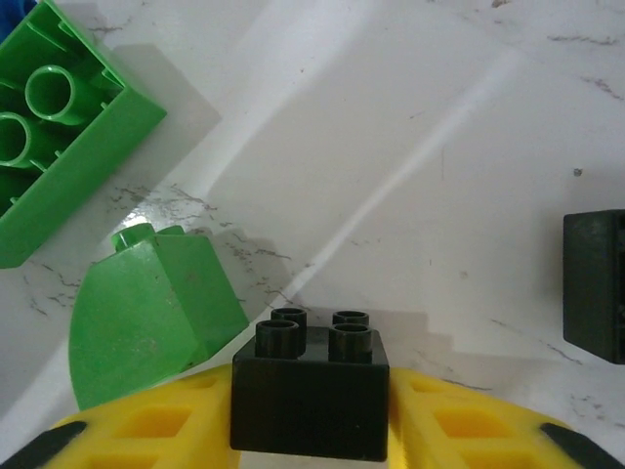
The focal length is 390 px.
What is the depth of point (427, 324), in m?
0.10
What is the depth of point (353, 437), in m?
0.07
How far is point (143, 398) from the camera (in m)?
0.07
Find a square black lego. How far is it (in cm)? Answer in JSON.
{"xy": [311, 385], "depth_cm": 7.6}
